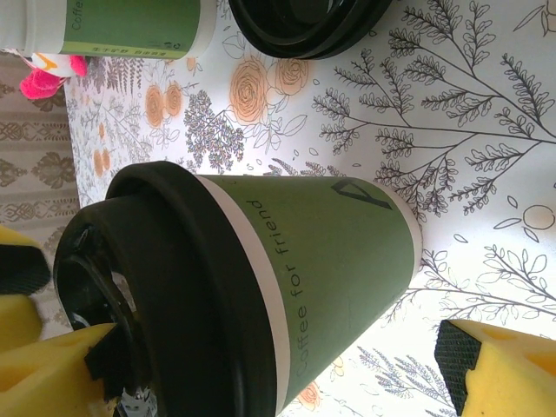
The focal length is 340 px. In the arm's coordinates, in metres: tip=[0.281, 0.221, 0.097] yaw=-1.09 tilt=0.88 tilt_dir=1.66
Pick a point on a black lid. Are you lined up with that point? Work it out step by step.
Black lid: pixel (323, 28)
Where the gripper would land, going straight down: (383, 289)
Offset right in the picture ≈ -0.030 m
Offset up in the picture ≈ 0.100 m
Picture right, in the arm's axes = (cos(yaw), sin(yaw)) = (cos(-1.09), sin(-1.09)) = (0.462, -0.887)
Picture up, in the arm's axes = (-sin(yaw), cos(yaw)) = (0.887, 0.462)
Move = offset right × picture right + offset up × picture up = -0.030 × (0.462, -0.887) + 0.100 × (0.887, 0.462) = (0.075, 0.073) m
Target = tip + move = (0.281, 0.221) + (0.075, 0.073) = (0.356, 0.294) m
Distance to move = √(0.075² + 0.073²) = 0.105 m
Lined up (within 0.02 m)? 0.105 ≥ 0.02, so no
